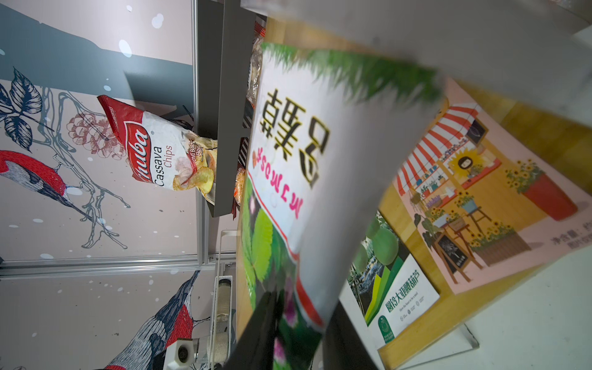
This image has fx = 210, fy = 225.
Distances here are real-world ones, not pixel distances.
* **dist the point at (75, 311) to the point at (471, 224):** 0.94 metres
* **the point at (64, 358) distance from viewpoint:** 0.53 metres
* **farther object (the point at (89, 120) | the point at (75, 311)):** the point at (75, 311)
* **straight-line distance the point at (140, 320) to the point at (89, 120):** 0.55 metres
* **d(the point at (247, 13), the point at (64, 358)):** 0.86 metres
